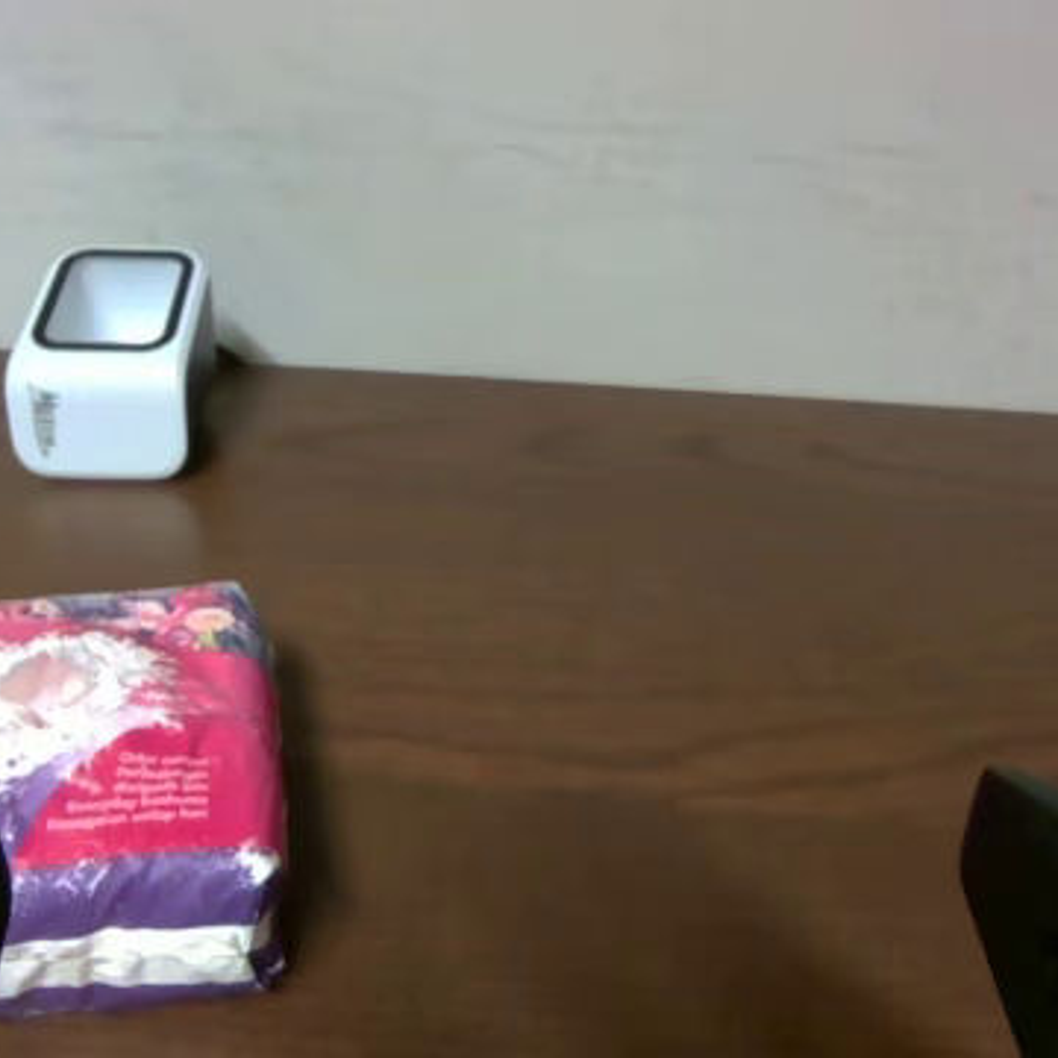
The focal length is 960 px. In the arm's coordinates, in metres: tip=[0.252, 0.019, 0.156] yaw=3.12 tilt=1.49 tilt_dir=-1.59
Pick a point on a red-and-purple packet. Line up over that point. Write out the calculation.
Red-and-purple packet: pixel (69, 706)
Where the gripper would land: below the picture
Offset right in the picture ~ -0.103 m
Offset up in the picture ~ 0.131 m
Picture right, in the arm's axes = (cos(yaw), sin(yaw)) = (cos(3.12), sin(3.12)) = (-1.000, 0.022)
Picture up, in the arm's axes = (-sin(yaw), cos(yaw)) = (-0.022, -1.000)
Move = offset right * picture right + offset up * picture up = -0.103 * (-1.000, 0.022) + 0.131 * (-0.022, -1.000) = (0.100, -0.133) m
New position = tip + move = (0.252, 0.019) + (0.100, -0.133) = (0.352, -0.114) m
Length of the move = sqrt(0.100**2 + (-0.133)**2) = 0.166 m
Lined up before the move (within 0.02 m)? 0.166 >= 0.02, so no
